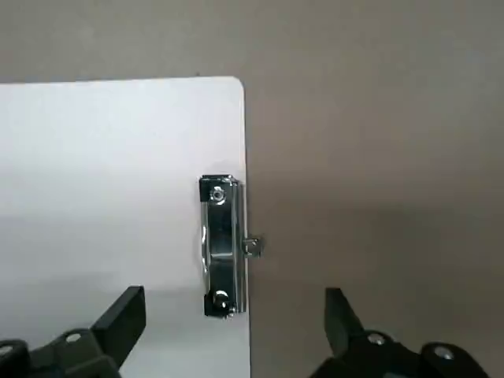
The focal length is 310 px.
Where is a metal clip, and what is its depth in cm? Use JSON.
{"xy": [226, 244], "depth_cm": 20.0}
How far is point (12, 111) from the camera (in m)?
0.203
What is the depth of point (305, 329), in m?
0.218
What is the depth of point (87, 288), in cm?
21.9
